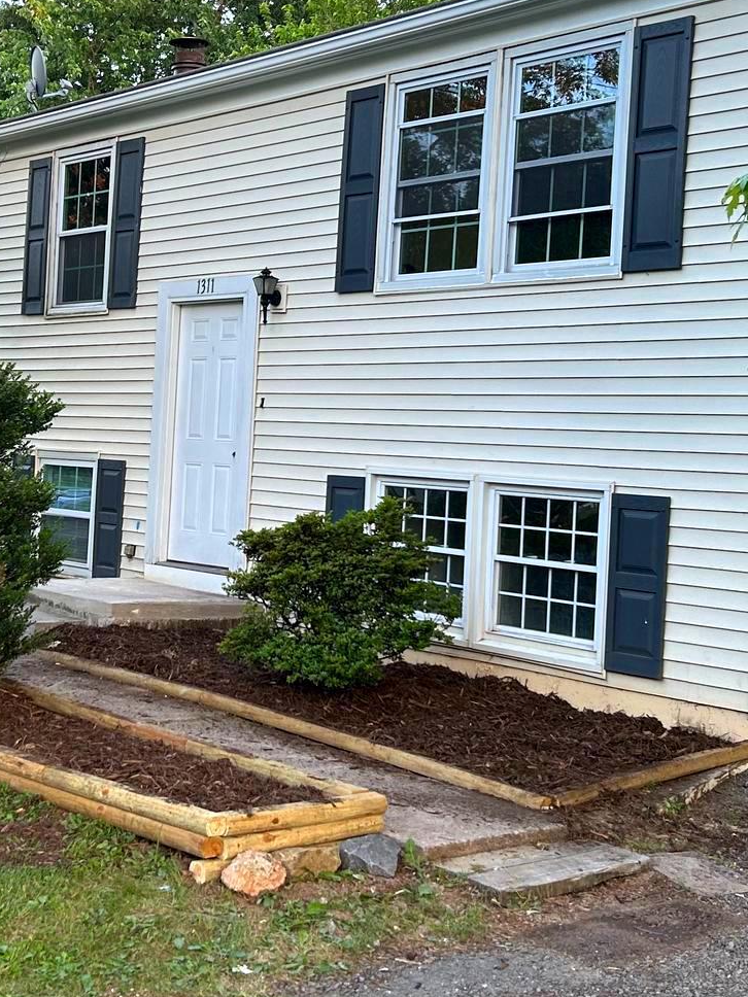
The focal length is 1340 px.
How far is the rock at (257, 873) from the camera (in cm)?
485.9
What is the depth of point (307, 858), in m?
5.098
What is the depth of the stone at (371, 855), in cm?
516.4
